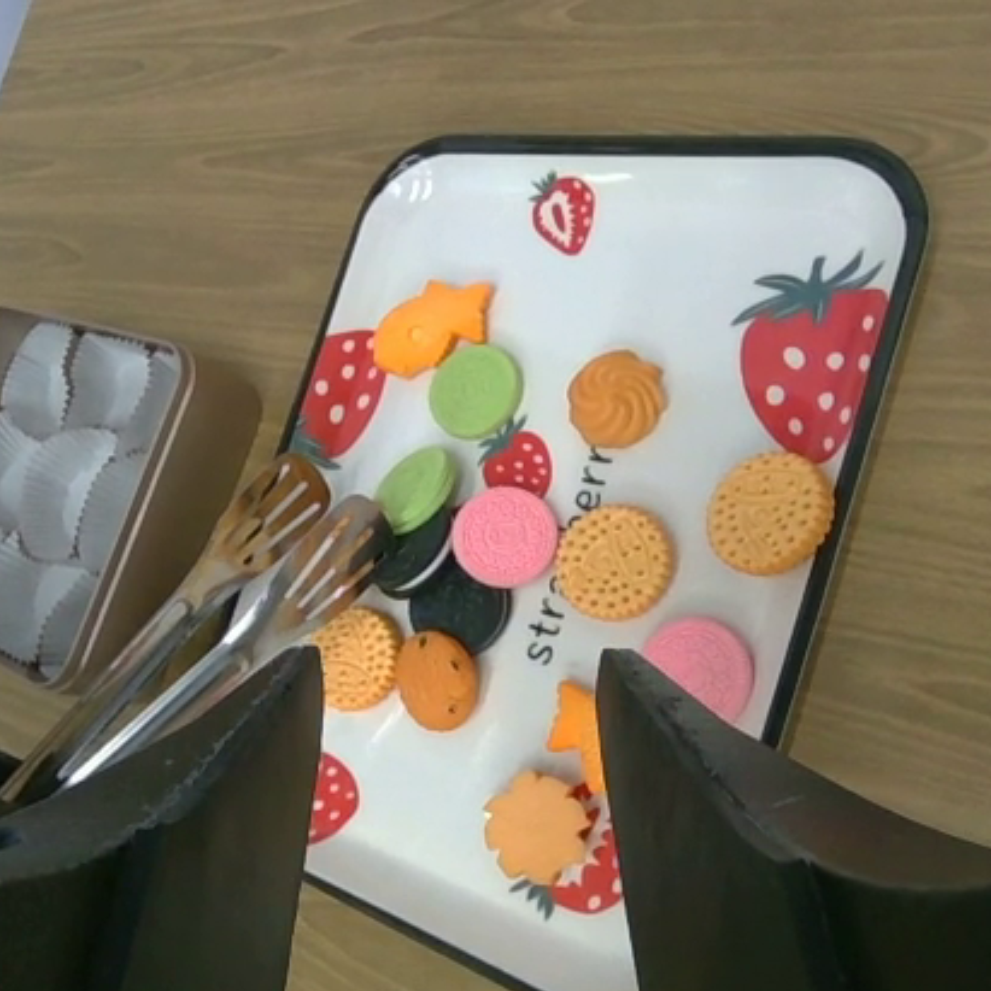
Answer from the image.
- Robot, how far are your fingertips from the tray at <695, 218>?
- It's 32.1 cm.
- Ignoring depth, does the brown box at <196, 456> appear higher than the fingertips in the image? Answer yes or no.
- Yes.
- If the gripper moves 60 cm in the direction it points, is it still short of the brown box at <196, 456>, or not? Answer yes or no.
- no
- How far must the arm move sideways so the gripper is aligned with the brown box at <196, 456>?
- Close to 12.8 cm to the left.
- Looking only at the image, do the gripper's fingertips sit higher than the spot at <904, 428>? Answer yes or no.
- No.
